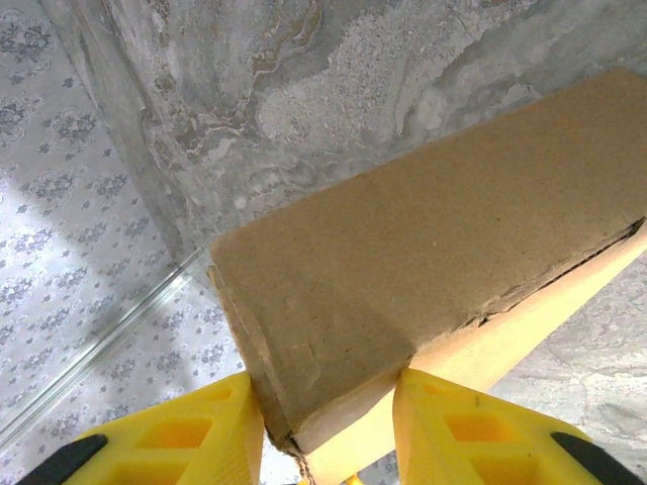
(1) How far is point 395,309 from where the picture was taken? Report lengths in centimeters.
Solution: roughly 8.9 centimeters
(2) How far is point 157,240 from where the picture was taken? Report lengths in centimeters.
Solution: roughly 77.4 centimeters
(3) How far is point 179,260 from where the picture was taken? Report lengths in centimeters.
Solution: roughly 82.4 centimeters
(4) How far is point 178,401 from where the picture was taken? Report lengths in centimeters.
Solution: roughly 7.7 centimeters
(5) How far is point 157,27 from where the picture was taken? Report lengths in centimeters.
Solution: roughly 30.2 centimeters
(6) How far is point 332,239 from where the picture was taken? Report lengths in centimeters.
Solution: roughly 10.1 centimeters
